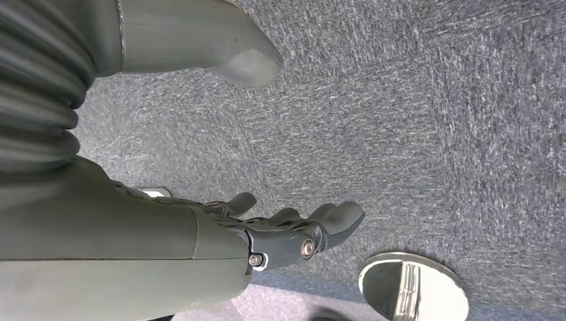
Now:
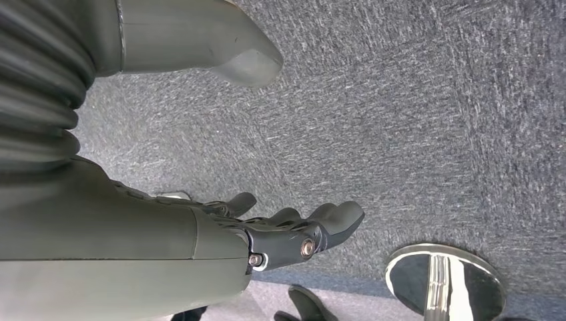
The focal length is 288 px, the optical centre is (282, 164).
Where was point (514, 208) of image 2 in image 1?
[480, 223]
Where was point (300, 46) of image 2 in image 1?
[289, 54]
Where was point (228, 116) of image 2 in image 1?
[214, 116]
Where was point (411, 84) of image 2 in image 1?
[392, 99]
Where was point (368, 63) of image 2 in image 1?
[353, 76]
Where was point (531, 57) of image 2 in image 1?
[502, 84]
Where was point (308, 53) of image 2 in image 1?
[296, 62]
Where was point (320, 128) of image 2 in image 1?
[303, 135]
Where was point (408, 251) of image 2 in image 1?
[381, 259]
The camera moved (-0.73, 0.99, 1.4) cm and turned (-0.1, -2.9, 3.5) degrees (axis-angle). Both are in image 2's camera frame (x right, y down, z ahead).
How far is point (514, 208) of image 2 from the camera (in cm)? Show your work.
Same point in image 1: (480, 223)
Lens distortion: small
Without the rotation = (480, 223) rotated by (0.1, 2.9, -3.5) degrees = (506, 212)
Disparity in x = 506 - 514 = -8 px, too small to triangulate
Depth by eye ≈ 67.3 cm
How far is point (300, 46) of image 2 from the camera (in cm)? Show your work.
Same point in image 1: (289, 54)
Lens distortion: small
Without the rotation = (289, 54) rotated by (0.1, 2.9, -3.5) degrees = (297, 53)
Disparity in y = 53 - 46 = 7 px, too small to triangulate
Depth by eye ≈ 67.0 cm
